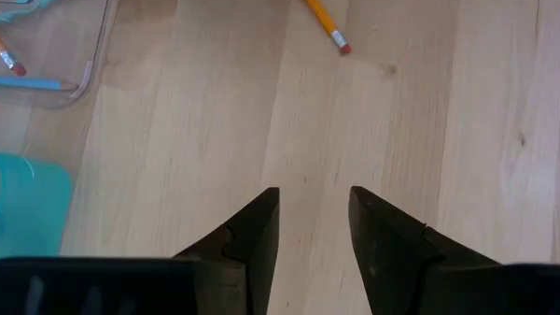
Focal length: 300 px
<question>If you read the photo like a line of English text, does the blue pencil near (x=22, y=82) come before or after the middle?
A: before
B: after</question>
<answer>A</answer>
<question>If a tool sweeps the blue pencil near (x=22, y=82) leftward in the camera image, does the blue pencil near (x=22, y=82) get closer to the orange pencil near (x=317, y=9)?
A: yes
B: no</question>
<answer>B</answer>
<question>If the items were numbered upward starting from the bottom of the picture, which of the orange pencil near (x=317, y=9) or the blue pencil near (x=22, y=82) gets the smaller number?
A: the orange pencil
B: the blue pencil</question>
<answer>B</answer>
<question>Treating the image as a 2D array with row 0 at the bottom, is the orange pencil near (x=317, y=9) in a lower-numbered row than the blue pencil near (x=22, y=82)?
A: no
B: yes</question>
<answer>A</answer>
